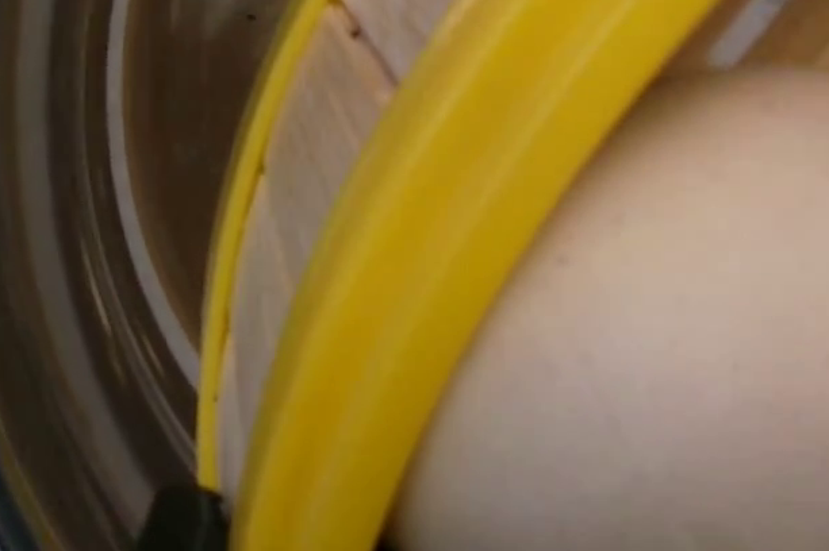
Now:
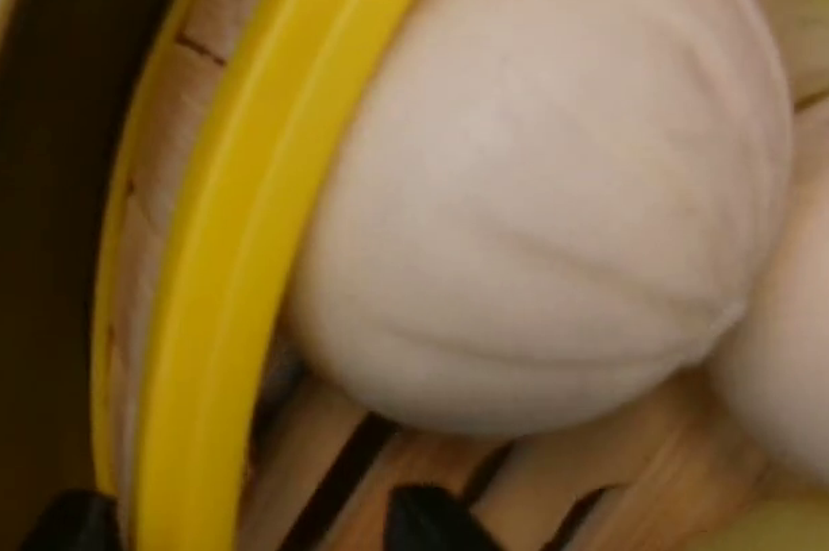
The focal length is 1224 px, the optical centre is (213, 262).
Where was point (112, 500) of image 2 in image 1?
on the gripper
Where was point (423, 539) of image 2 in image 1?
on the gripper
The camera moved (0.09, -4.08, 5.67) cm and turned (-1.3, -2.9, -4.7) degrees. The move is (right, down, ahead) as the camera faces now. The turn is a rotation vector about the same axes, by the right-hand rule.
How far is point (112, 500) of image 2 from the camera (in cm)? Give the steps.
Same point in image 1: it moves with the camera, so can't triangulate
Depth by eye ~ 11.0 cm
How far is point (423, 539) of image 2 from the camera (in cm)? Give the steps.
Same point in image 1: it moves with the camera, so can't triangulate
Depth by eye ~ 10.3 cm
